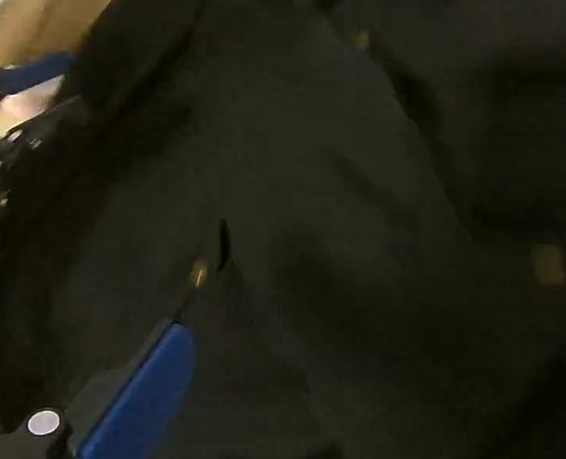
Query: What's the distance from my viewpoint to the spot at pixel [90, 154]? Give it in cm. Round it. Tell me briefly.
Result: Looks like 33 centimetres.
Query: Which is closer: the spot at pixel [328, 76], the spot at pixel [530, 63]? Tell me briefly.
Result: The spot at pixel [530, 63], it seems.
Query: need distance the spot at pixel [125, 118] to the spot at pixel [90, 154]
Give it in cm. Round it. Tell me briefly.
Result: approx 4 centimetres
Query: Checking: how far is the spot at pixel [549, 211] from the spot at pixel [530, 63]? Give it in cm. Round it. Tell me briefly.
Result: Looks like 8 centimetres.
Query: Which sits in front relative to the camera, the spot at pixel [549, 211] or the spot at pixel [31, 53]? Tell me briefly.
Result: Closer: the spot at pixel [549, 211]
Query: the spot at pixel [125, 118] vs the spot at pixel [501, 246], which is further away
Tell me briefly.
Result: The spot at pixel [125, 118], it's more distant.
